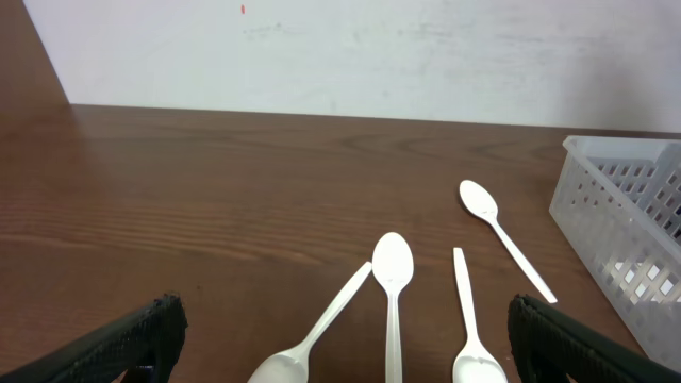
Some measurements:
Input: How do I get my jaws over to the white spoon at (282, 365)? Need all three directions. Use cm.
Output: Left 4.1 cm; down 13.9 cm; forward 8.9 cm.
Input: Relative to the gripper, how far over to the left or right is the grey container at (615, 203) in cm?
Output: Right 22.2 cm.
Input: How far is the grey container at (615, 203) beyond where the jaws currently end, along the gripper axis in cm?
Output: ~17.5 cm.
